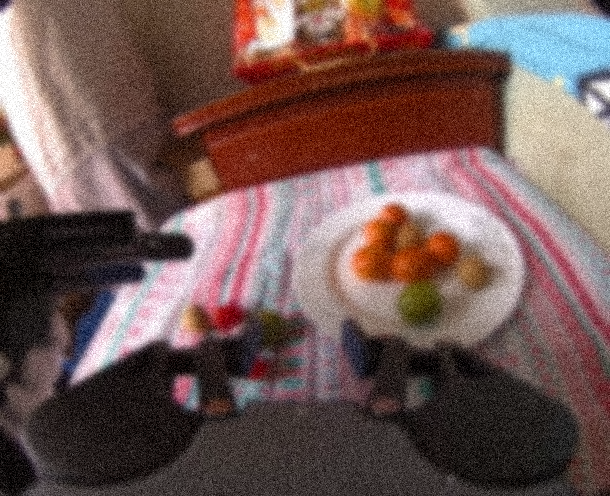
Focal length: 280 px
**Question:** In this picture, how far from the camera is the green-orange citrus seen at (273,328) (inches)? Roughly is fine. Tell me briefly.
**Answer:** Estimated at 8 in.

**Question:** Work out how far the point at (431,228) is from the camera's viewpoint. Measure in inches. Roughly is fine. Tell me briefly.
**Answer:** About 10 in.

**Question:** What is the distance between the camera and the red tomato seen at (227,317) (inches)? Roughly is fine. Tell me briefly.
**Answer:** Maybe 9 in.

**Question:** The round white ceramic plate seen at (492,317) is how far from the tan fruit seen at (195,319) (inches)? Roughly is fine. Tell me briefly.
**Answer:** ~10 in

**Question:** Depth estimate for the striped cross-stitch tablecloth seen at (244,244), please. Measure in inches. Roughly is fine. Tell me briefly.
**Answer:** I'd say 14 in.

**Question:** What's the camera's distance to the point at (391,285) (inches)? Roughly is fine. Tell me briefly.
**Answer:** Roughly 9 in.

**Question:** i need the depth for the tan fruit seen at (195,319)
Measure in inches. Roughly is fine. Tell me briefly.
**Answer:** About 9 in from the camera.

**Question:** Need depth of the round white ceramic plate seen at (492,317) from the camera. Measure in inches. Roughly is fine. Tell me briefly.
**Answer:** Around 6 in.

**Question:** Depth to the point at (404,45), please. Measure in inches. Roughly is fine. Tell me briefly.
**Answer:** The point at (404,45) sits about 16 in away.

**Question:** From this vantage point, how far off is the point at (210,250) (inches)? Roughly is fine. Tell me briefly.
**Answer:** 14 in.

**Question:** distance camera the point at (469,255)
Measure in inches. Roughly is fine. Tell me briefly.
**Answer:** 9 in or so.

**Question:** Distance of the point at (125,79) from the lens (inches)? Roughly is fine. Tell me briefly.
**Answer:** 18 in from the camera.

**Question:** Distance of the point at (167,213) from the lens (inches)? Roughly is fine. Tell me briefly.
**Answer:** 23 in from the camera.

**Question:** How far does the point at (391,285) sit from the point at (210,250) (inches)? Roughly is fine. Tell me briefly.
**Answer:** roughly 9 in

